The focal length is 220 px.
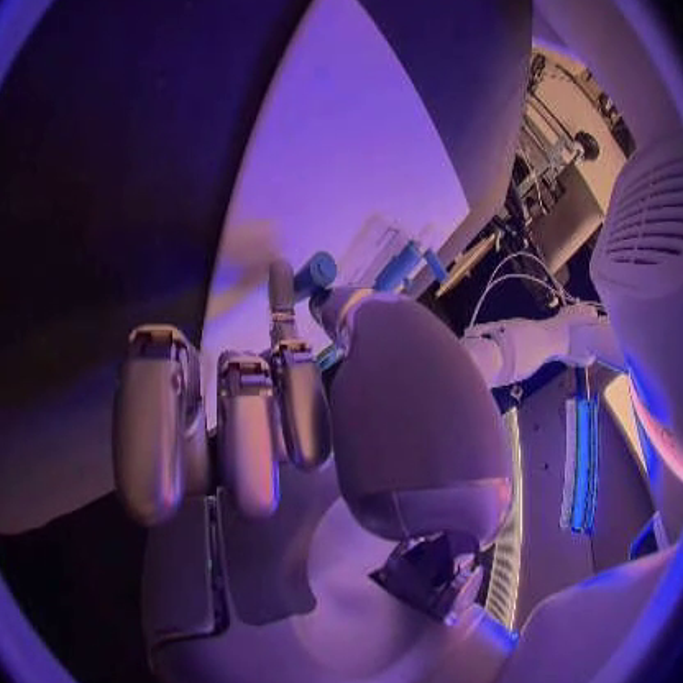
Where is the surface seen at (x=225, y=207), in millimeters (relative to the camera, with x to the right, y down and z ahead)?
(-48, -44, 77)

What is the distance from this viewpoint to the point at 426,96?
0.09m

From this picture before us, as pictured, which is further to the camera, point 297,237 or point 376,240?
point 376,240

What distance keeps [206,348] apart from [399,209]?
17.2 centimetres

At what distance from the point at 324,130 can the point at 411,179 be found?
0.09 meters

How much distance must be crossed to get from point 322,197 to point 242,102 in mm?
59

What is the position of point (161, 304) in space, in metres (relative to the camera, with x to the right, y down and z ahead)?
(-0.089, -0.014, 0.086)

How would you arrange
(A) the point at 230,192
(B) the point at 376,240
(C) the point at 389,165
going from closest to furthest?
(A) the point at 230,192 → (C) the point at 389,165 → (B) the point at 376,240

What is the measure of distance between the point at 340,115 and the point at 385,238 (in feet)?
0.32

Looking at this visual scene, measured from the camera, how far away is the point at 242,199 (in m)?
0.08

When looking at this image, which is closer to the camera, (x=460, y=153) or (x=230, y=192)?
(x=230, y=192)

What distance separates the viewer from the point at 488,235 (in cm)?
130.7

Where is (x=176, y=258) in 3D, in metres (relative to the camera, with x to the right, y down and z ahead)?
(-0.071, -0.028, 0.077)

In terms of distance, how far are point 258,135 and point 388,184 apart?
3.79 inches

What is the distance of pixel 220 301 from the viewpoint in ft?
0.37

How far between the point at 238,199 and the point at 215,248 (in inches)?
0.98

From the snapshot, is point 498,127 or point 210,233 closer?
point 210,233

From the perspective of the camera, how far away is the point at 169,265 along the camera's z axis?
7.6cm

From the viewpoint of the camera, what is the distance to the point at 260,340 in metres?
0.18

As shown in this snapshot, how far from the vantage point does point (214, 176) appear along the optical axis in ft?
0.21

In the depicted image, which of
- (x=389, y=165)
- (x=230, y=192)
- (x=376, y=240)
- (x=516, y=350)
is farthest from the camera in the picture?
(x=516, y=350)

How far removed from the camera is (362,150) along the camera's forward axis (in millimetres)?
94

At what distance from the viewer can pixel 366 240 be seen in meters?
0.17
